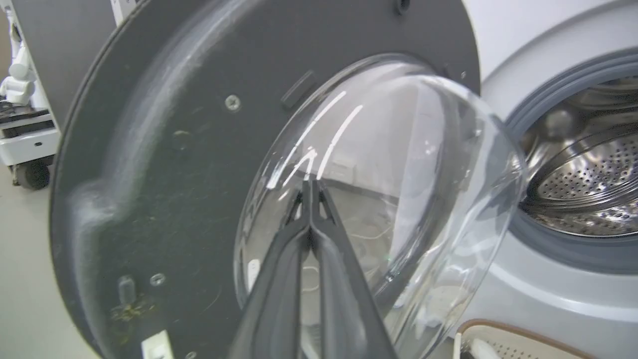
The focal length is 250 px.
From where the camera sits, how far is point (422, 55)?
0.202 m

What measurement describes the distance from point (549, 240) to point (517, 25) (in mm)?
354

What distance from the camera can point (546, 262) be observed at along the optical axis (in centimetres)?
41.4

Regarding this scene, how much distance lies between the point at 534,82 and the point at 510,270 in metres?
0.336

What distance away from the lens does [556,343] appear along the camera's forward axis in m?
0.424

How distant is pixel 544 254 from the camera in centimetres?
41.2

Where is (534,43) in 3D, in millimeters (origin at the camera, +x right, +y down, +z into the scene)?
(296, -179, 314)

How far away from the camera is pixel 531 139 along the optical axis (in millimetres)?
372

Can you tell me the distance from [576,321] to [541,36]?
489 millimetres

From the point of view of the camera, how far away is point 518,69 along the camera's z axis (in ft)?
1.118

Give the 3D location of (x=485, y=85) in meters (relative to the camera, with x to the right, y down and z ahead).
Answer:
(0.257, -0.136, 0.363)

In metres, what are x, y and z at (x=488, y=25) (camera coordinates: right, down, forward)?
(0.242, -0.210, 0.329)

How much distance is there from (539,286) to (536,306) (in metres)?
0.045

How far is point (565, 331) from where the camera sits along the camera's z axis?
42.0cm

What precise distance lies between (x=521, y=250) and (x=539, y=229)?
2.01 inches

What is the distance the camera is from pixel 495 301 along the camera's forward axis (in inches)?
18.92

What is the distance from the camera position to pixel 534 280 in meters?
0.429
